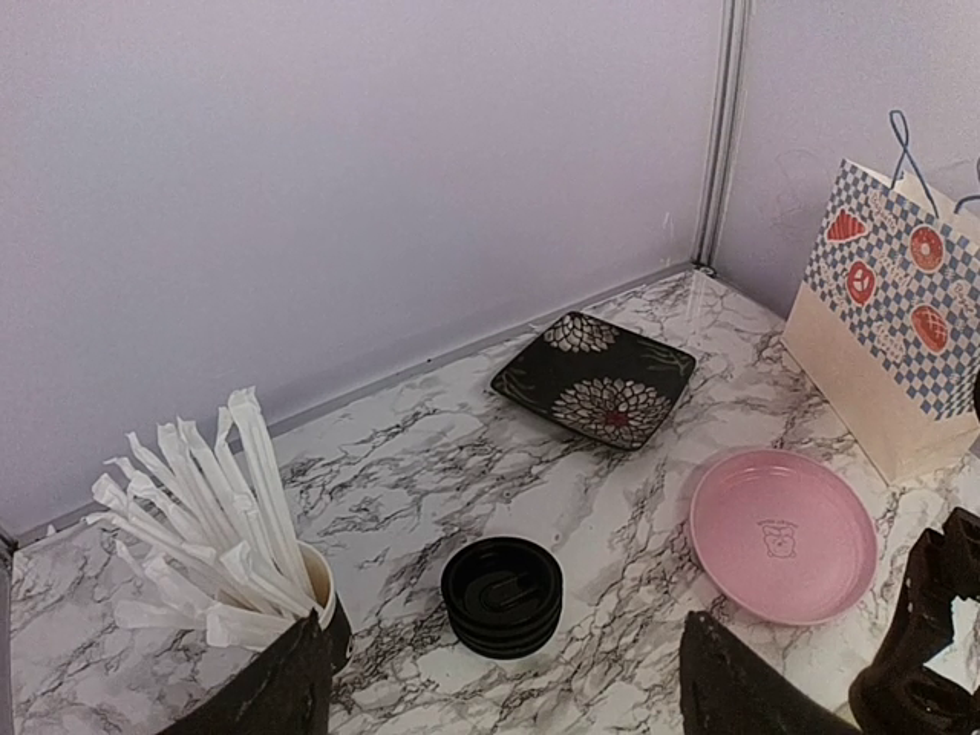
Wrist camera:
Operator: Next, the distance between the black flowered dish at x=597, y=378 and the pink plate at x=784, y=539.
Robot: 28.6 cm
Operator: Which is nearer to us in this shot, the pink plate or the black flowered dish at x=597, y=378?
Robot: the pink plate
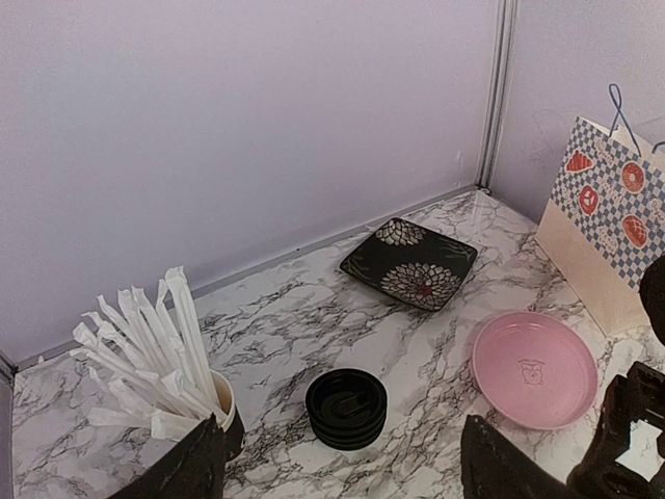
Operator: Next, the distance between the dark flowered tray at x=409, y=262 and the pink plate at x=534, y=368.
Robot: 28.5 cm
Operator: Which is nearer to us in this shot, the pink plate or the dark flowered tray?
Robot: the pink plate
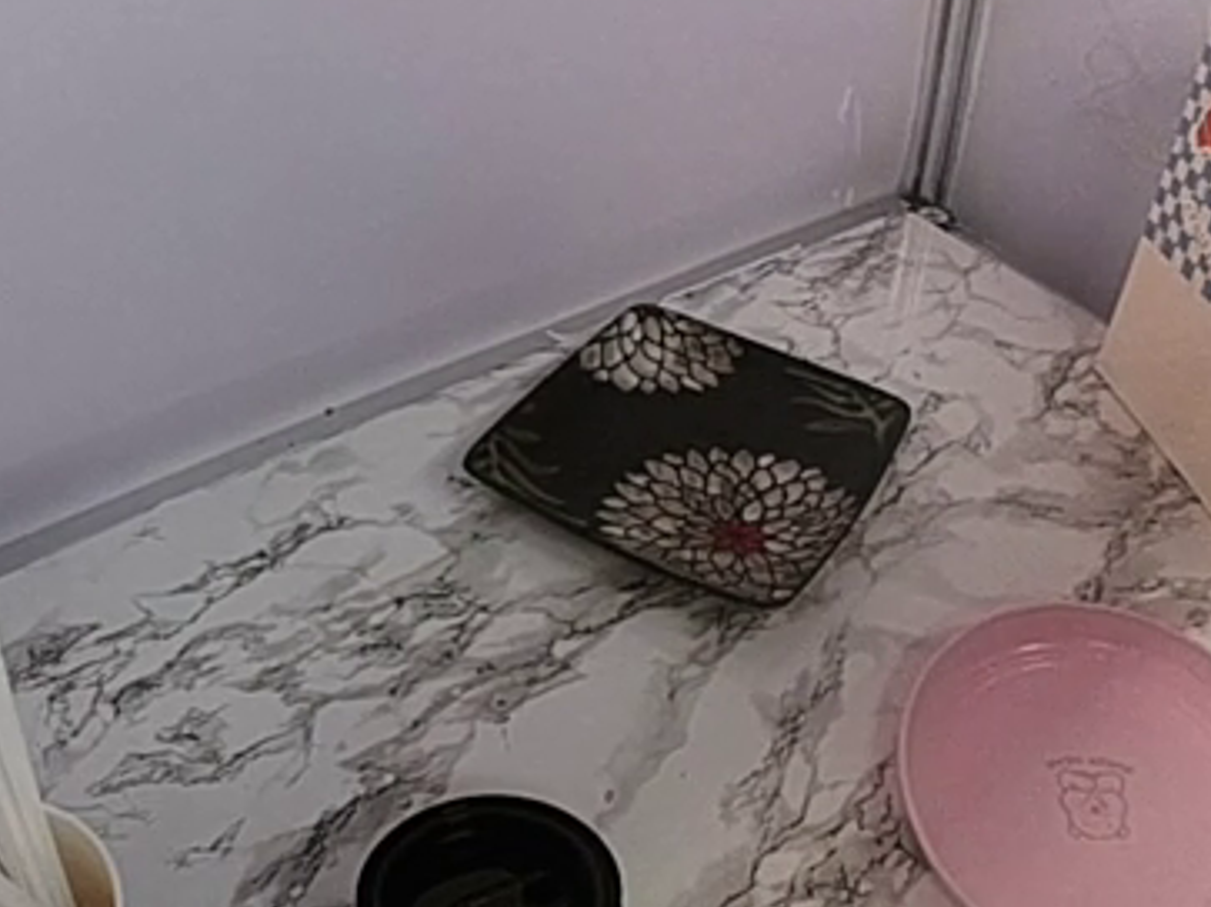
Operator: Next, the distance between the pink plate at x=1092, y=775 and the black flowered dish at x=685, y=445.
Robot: 28.2 cm
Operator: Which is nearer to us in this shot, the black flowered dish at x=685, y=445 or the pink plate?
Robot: the pink plate
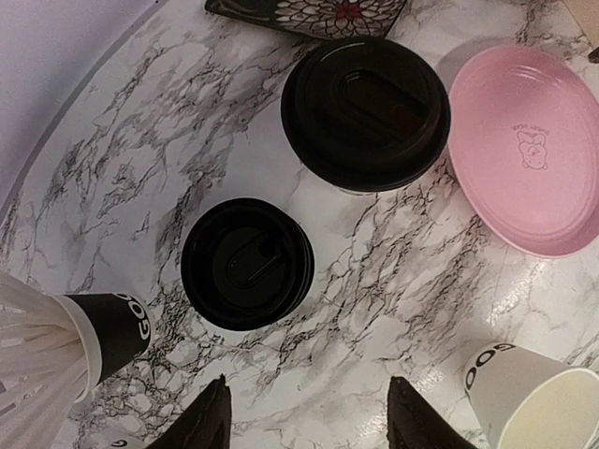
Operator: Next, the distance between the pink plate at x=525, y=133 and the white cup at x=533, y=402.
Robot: 22.8 cm
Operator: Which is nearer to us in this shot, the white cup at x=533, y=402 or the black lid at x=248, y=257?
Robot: the white cup
